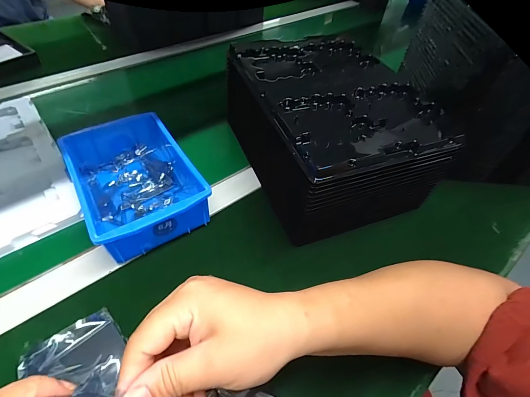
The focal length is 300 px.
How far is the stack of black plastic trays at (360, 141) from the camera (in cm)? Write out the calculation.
Endpoints: (235, 136), (465, 136)
Physical size ≈ 33.6 cm
Size in pixels = 465 - 235 = 230 px
Distance from the camera = focal length * physical size / size in pixels = 300 * 33.6 / 230 = 43.8 cm
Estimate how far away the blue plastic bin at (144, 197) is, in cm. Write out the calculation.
Endpoints: (114, 120), (157, 246)
Physical size ≈ 17.6 cm
Size in pixels = sqrt((157 - 114)^2 + (246 - 120)^2) = 133 px
Distance from the camera = focal length * physical size / size in pixels = 300 * 17.6 / 133 = 39.7 cm
